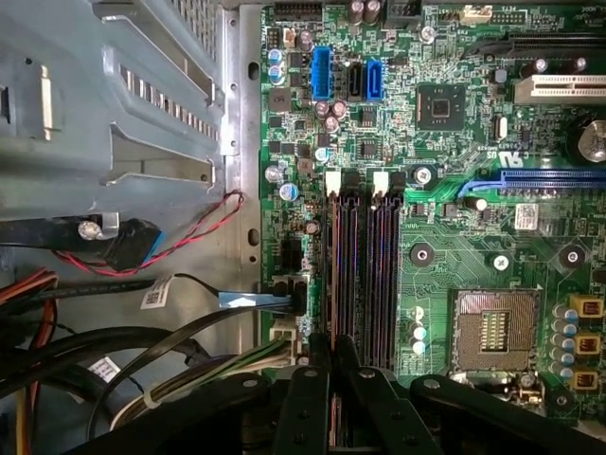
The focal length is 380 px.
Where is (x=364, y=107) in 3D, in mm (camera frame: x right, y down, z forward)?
(29, -59, 179)

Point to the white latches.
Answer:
[331,183]

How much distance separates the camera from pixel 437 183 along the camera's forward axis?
183mm

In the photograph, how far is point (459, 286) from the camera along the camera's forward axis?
0.188 meters

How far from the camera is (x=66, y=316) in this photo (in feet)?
0.667

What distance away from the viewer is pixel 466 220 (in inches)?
7.27

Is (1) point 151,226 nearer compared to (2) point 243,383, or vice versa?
(2) point 243,383

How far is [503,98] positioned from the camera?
0.586 feet

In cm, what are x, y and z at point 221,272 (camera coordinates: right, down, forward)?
(-4.4, 2.2, 20.2)

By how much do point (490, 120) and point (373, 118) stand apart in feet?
0.186

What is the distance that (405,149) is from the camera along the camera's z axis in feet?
0.596

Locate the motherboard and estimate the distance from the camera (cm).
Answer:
(445, 161), 18.2 cm

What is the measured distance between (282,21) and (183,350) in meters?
0.165

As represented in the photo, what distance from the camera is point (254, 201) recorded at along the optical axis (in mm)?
195

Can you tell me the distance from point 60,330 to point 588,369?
272mm

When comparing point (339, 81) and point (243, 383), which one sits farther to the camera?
point (339, 81)

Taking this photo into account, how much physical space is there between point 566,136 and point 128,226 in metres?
0.206

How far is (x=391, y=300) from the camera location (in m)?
0.183
